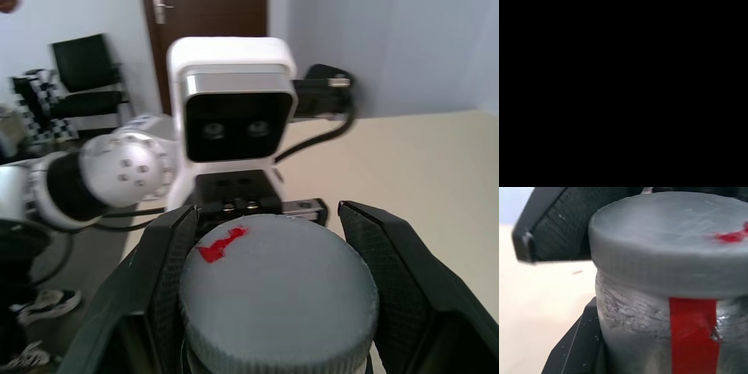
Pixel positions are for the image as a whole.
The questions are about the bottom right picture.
Prompt: Given 4.6 centimeters, is the spot at (584, 321) nearer the camera than that? Return a boolean.
Response: False

Prompt: Given 10 centimeters, is the spot at (707, 218) nearer the camera than that? Return a boolean.
Response: True

Prompt: Given 3 centimeters, is the spot at (655, 324) nearer the camera than that? Return a boolean.
Response: False

Prompt: Given 3.1 centimeters, is the spot at (627, 372) nearer the camera than that? Return a boolean.
Response: False

Prompt: Given 3.3 centimeters, is the spot at (595, 361) nearer the camera than that? Return a boolean.
Response: False

Prompt: Given 10 centimeters, is the spot at (581, 364) nearer the camera than that? Return a boolean.
Response: True

